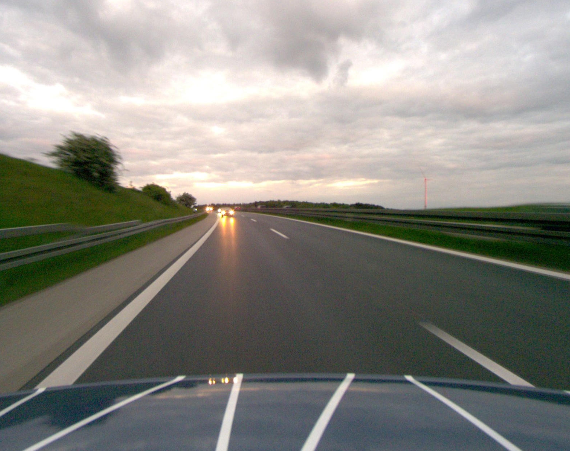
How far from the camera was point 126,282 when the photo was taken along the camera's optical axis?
7160mm

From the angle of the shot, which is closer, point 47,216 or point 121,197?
point 47,216

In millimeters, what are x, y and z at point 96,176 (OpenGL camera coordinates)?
(-17199, 4423, -27513)

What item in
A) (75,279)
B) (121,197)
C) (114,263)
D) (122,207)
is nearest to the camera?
(75,279)

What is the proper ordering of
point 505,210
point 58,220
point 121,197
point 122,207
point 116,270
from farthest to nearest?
point 505,210 > point 121,197 > point 122,207 > point 58,220 > point 116,270

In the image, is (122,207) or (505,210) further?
(505,210)

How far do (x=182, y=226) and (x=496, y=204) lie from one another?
30.4 metres

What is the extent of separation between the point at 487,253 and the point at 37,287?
11.4 m

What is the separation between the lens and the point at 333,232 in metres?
18.8

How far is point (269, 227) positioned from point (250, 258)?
1288cm

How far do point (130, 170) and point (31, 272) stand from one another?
2923 cm

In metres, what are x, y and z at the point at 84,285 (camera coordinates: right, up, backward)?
(-4.44, -1.32, -6.74)

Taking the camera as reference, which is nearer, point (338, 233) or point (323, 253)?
point (323, 253)

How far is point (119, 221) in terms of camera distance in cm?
2148

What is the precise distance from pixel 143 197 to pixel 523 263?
40042 millimetres

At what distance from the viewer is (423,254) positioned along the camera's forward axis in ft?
35.5

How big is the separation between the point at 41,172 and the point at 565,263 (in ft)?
90.8

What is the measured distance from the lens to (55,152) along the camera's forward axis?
90.0 feet

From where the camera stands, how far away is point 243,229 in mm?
21964

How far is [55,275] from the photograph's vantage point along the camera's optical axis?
714 centimetres

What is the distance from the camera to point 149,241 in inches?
579

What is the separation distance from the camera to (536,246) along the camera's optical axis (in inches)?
345

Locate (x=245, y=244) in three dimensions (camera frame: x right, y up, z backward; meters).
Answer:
(-1.82, -0.80, -14.05)
